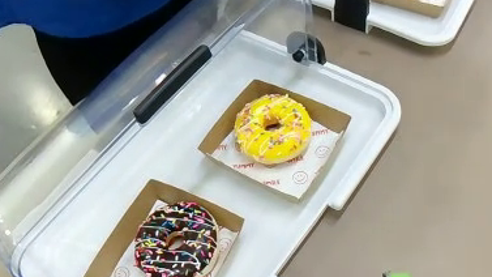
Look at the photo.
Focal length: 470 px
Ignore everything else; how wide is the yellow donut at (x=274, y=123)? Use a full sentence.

A gripper closing on the yellow donut at (x=274, y=123) needs an opening of about 9.1 cm.

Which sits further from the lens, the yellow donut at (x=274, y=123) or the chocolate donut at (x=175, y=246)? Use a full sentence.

Checking the chocolate donut at (x=175, y=246) against the yellow donut at (x=274, y=123), the farther from the camera turns out to be the yellow donut.

